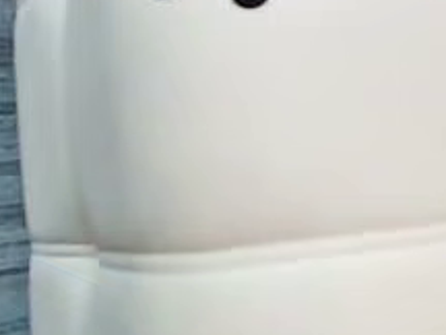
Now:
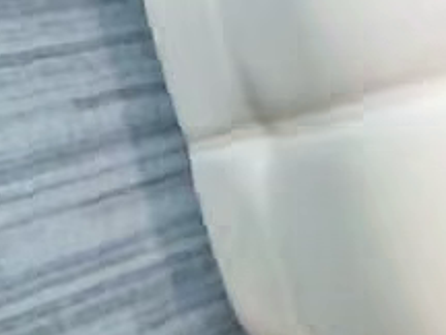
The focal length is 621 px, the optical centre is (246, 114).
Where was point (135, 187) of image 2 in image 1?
out of view
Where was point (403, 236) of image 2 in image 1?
out of view
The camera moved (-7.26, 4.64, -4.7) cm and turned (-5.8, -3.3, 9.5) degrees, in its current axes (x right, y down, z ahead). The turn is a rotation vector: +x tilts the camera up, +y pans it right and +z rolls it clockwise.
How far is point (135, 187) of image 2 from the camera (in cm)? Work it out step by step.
In image 1: out of view, so can't triangulate
Depth ≈ 61.1 cm
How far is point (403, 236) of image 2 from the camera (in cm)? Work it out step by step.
In image 1: out of view, so can't triangulate
Depth ≈ 32.5 cm
